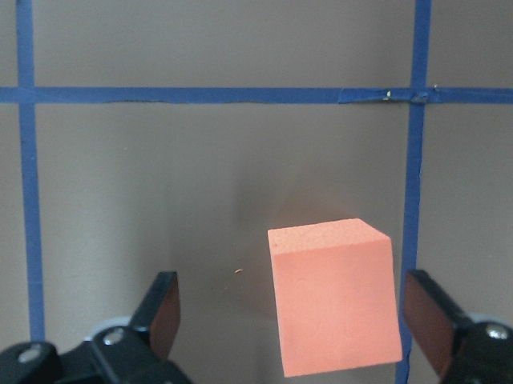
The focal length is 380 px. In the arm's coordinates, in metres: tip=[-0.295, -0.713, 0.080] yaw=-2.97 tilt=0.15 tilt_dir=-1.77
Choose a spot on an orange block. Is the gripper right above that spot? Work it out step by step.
Orange block: pixel (332, 267)
Going straight down, the gripper lands at: (285, 266)
Error right in the image: about 0.023 m
Error up in the image: about -0.001 m
Image right, in the arm's axes = (cos(yaw), sin(yaw)) = (cos(-2.97), sin(-2.97)) = (-0.985, -0.171)
Image up, in the arm's axes = (-sin(yaw), cos(yaw)) = (0.171, -0.985)
Move = error right * image right + error up * image up = 0.023 * (-0.985, -0.171) + (-0.001) * (0.171, -0.985) = (-0.023, -0.003) m
Goal = tip + move = (-0.295, -0.713) + (-0.023, -0.003) = (-0.318, -0.716) m
Distance to move = sqrt((-0.023)^2 + (-0.003)^2) = 0.023 m
Lined up (within 0.02 m)? 0.023 >= 0.02, so no
